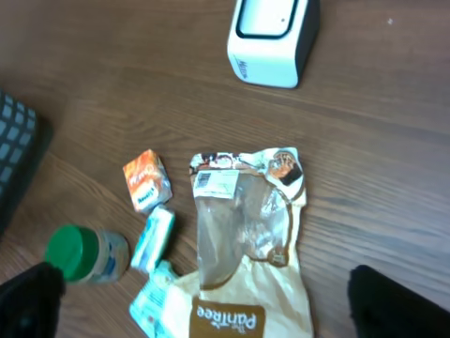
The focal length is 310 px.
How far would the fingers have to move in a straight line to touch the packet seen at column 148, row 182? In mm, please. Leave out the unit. 321
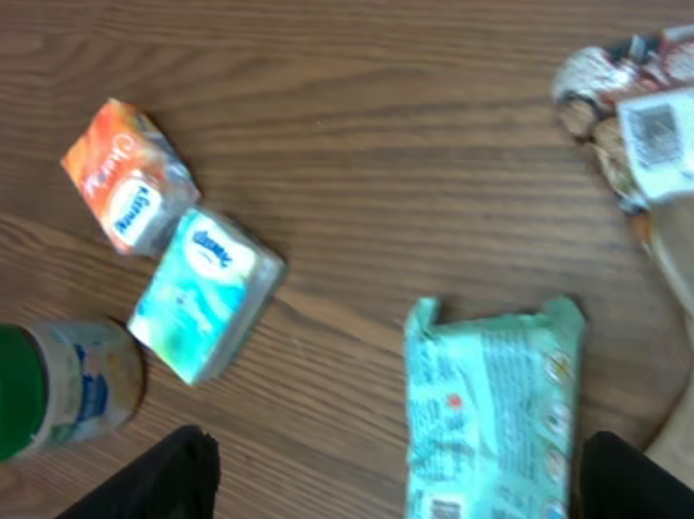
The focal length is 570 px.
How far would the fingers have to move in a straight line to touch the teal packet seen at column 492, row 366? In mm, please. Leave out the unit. 128
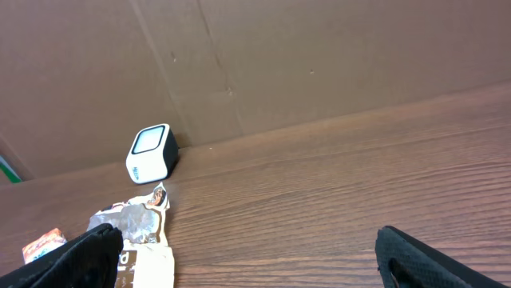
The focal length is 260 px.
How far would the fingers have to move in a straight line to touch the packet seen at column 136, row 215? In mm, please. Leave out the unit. 366
